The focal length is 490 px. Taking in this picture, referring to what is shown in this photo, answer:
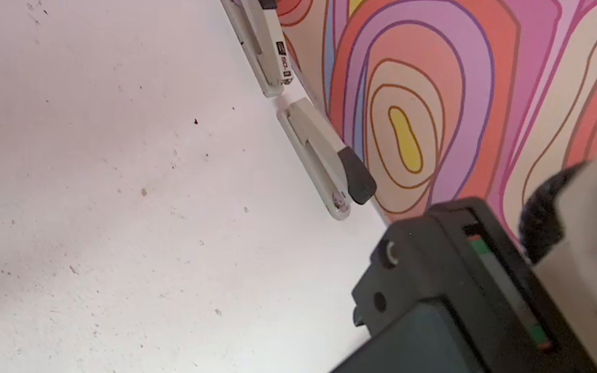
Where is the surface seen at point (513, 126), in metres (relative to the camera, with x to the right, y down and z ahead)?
(0.251, -0.059, 0.673)

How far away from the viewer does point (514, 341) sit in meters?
0.115

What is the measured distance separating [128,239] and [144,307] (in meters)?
0.064

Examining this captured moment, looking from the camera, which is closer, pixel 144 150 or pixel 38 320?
pixel 38 320

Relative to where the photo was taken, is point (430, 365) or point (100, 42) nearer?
point (430, 365)

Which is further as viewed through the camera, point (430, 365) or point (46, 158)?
point (46, 158)

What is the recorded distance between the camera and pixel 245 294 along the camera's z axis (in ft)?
1.681

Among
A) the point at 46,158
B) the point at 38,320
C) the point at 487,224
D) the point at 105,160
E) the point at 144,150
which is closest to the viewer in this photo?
the point at 487,224

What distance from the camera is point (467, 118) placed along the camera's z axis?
0.698 meters

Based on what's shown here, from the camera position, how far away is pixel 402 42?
2.336 feet

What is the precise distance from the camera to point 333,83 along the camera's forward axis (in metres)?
0.787

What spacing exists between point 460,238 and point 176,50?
1.706ft

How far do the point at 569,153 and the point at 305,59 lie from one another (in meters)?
0.370

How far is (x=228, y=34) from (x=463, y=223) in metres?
0.577

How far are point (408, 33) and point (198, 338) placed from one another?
462 mm

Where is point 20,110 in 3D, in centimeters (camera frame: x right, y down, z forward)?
(-25.6, -6.6, 42.7)

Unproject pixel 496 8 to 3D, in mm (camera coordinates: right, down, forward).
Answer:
(213, -179, 644)

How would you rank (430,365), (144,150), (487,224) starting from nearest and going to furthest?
(430,365)
(487,224)
(144,150)

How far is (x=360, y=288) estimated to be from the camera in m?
0.161

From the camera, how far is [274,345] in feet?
1.671

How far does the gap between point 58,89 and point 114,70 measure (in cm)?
7.0

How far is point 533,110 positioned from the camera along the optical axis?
65.5 cm

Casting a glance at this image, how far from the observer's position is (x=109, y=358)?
1.270 feet
